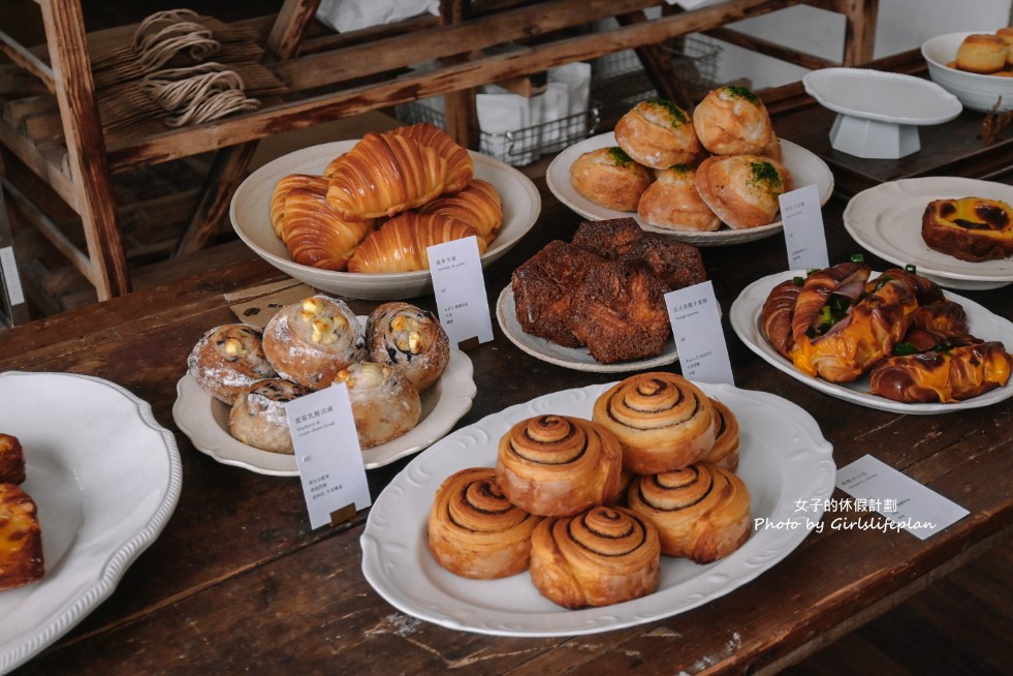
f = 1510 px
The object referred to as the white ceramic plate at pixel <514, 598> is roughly 351 millimeters long.
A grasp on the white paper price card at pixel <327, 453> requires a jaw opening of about 51 millimeters.
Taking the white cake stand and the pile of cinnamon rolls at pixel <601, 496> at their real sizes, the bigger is the pile of cinnamon rolls.
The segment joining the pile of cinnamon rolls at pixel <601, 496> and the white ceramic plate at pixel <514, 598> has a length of 97 millimeters.
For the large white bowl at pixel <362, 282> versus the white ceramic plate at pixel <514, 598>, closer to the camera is the white ceramic plate.
